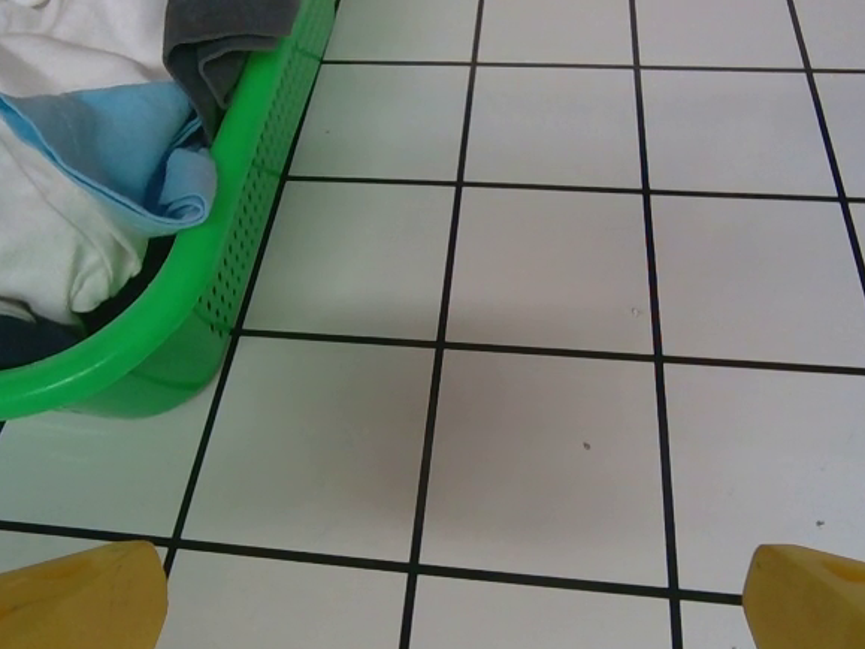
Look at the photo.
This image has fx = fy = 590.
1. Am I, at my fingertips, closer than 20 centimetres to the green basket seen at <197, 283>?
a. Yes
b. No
a
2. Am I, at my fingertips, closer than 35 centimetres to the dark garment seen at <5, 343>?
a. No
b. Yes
b
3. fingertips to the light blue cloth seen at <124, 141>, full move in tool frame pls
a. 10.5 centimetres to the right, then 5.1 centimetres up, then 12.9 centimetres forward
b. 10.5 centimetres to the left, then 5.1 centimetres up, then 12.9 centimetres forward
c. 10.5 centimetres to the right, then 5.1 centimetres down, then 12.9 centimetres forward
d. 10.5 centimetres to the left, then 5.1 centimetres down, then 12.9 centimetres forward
b
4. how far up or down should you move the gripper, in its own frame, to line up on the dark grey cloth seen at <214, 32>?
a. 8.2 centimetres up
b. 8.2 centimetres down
a
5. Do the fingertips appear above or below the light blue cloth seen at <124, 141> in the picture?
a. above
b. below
b
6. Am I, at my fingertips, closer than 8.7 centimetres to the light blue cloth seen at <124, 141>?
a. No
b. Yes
a
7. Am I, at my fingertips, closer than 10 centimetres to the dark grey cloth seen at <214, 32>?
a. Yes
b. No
b
